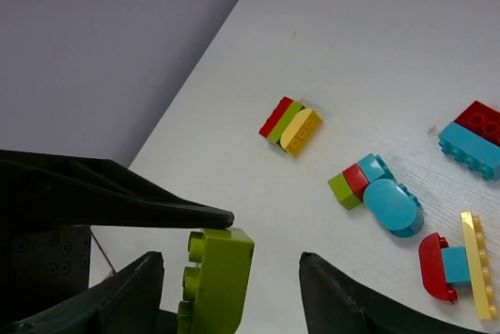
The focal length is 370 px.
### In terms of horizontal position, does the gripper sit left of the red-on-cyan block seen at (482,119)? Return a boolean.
True

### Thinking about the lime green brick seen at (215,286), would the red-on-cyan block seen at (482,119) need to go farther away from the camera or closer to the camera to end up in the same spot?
Closer

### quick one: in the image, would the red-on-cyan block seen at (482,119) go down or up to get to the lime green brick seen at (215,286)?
Down

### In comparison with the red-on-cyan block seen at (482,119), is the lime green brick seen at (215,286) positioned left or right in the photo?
Left

